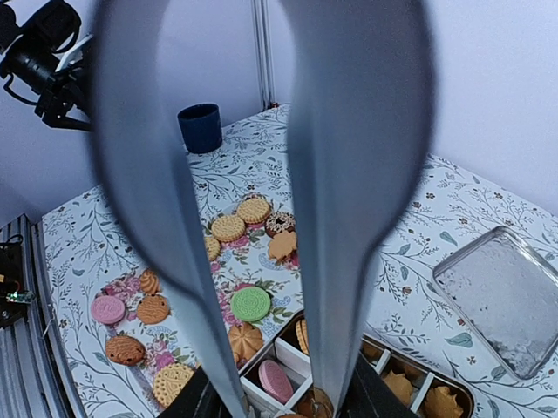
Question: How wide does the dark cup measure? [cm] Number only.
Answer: 8.1

